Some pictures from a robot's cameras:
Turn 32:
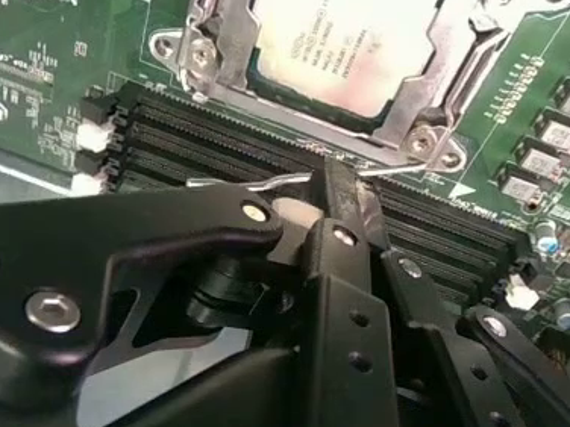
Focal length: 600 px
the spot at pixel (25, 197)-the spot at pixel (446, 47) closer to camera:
spot at pixel (446, 47)
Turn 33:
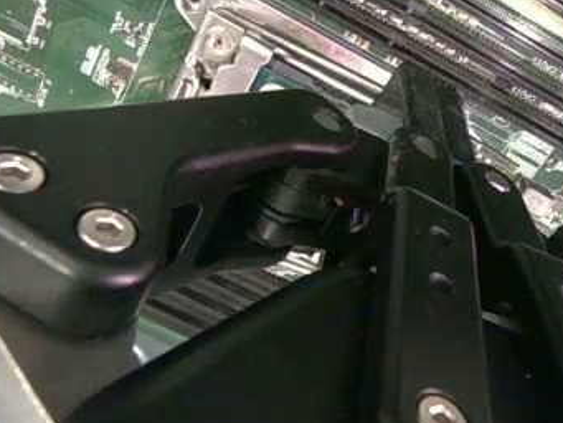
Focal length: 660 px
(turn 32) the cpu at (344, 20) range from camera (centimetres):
16
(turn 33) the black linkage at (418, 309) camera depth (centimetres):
8
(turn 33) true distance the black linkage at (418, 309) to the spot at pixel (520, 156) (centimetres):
13
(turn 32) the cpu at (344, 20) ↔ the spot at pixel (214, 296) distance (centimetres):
9
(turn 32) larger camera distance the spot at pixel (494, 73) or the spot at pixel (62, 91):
spot at pixel (62, 91)
